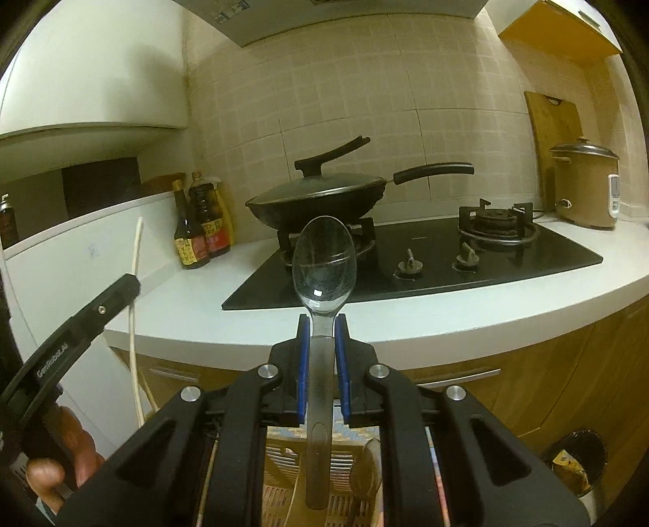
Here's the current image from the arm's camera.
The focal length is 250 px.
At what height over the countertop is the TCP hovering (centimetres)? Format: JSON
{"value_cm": 10.0}
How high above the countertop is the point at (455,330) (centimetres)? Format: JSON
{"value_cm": 0.0}
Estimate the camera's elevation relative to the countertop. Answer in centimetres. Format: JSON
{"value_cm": 17.8}
